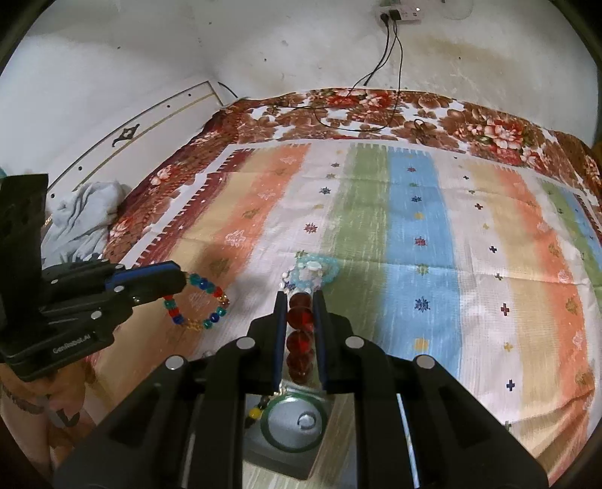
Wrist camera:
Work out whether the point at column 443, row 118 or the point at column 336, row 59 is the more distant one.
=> the point at column 336, row 59
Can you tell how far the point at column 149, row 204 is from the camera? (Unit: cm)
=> 57.1 centimeters
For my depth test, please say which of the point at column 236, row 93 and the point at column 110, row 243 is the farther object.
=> the point at column 236, row 93
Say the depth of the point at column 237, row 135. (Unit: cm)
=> 79.4 centimeters
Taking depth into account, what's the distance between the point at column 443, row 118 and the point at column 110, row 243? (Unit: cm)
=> 114.4 centimeters
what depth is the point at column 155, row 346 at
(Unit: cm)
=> 27.7 centimeters
